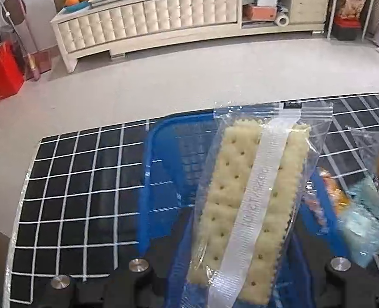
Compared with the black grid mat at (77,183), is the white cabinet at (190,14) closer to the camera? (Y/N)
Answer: N
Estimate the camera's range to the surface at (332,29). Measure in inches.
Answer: Around 58.4 inches
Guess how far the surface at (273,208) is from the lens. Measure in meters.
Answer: Around 0.098 meters
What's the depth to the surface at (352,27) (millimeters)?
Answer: Around 1397 millimeters
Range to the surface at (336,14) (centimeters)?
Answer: Around 139.2 centimeters
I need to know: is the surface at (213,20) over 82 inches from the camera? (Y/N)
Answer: N
